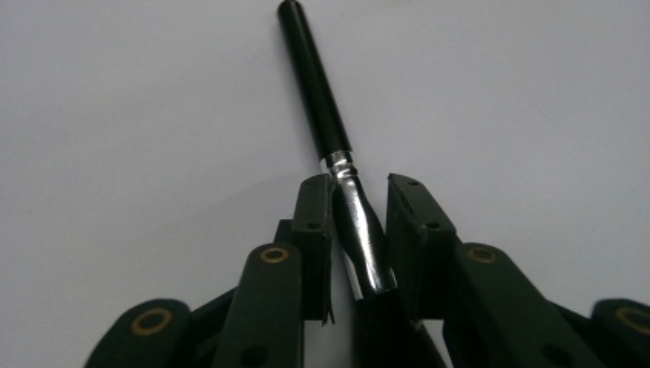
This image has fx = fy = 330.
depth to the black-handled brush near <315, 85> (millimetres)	120
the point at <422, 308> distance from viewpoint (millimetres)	75
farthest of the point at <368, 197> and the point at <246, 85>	point at <246, 85>
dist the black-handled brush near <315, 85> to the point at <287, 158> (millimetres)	28
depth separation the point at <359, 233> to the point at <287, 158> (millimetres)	30
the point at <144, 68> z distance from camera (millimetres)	131
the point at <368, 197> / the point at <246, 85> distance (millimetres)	69
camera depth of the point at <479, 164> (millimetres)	122
